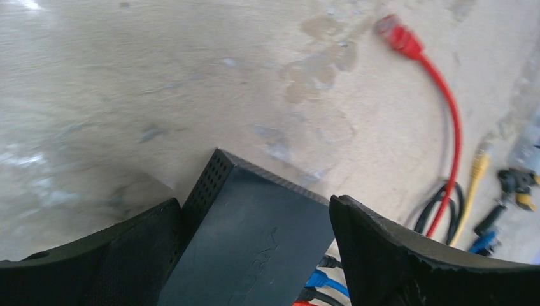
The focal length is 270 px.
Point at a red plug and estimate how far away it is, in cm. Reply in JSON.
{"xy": [400, 37], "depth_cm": 18.3}
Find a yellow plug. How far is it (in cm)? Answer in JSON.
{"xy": [481, 164], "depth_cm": 31.4}
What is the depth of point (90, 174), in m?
0.12
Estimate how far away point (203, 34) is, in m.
0.12
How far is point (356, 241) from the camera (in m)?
0.11
